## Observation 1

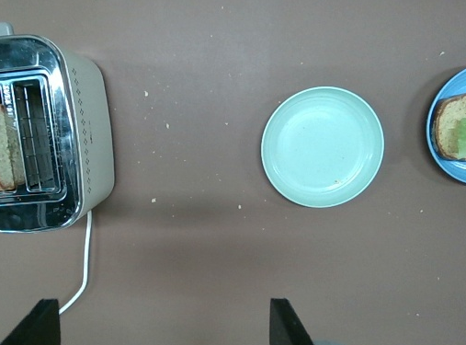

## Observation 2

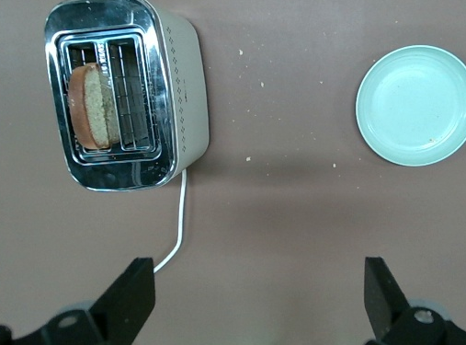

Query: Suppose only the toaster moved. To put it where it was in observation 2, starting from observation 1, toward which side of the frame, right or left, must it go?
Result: Right
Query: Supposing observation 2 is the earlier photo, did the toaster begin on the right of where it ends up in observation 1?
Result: Yes
